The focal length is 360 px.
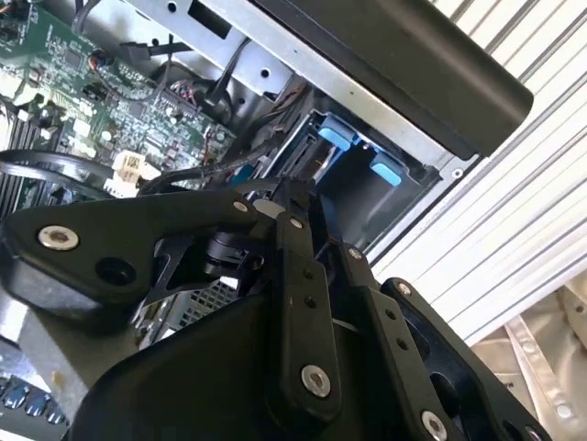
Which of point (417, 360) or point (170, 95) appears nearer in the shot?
point (417, 360)

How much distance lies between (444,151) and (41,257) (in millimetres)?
152

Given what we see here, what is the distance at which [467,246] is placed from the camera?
0.384 meters

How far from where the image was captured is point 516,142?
324mm

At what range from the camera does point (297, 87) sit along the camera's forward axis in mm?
219

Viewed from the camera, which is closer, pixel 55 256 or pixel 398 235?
pixel 55 256

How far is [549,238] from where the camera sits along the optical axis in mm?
372

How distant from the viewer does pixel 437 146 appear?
0.520 feet

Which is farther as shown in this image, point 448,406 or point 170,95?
point 170,95

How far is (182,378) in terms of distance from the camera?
6.1cm

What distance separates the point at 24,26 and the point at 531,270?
1.733 feet

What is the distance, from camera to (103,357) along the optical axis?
0.062 metres

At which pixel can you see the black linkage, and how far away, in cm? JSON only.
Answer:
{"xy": [303, 303], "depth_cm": 8.0}

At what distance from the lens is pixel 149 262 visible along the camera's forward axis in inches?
2.89

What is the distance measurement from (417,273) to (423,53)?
309 mm

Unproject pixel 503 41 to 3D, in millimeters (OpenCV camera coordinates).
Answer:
(167, -140, 283)

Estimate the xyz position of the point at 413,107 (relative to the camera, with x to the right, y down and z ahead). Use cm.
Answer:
(5.0, -4.7, 15.0)

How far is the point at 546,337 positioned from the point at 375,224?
1.902 ft
